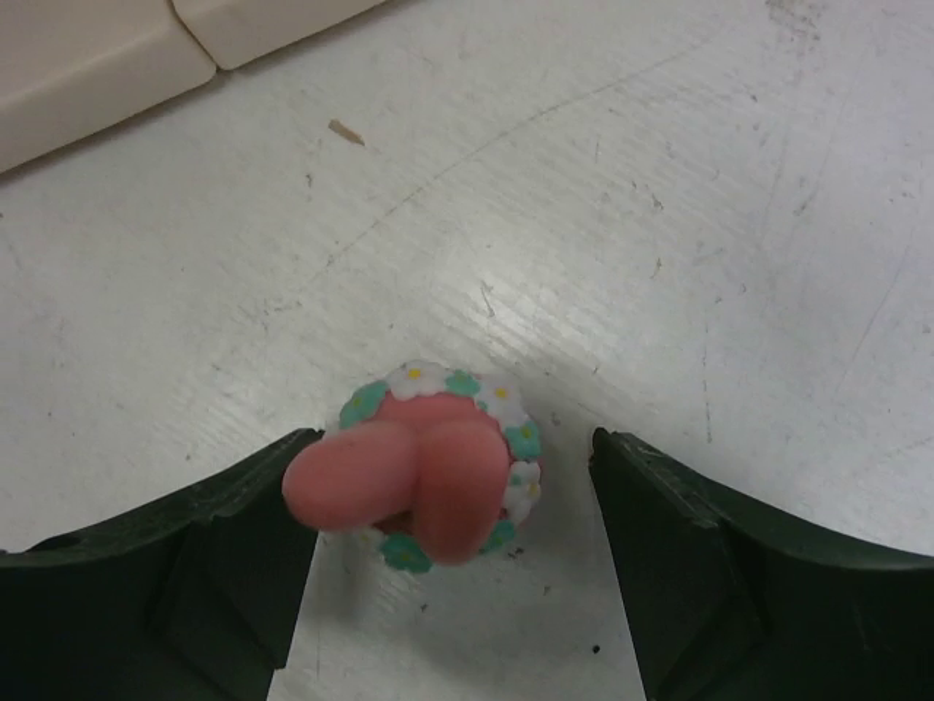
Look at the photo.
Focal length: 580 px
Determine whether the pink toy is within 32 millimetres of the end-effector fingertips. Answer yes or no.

No.

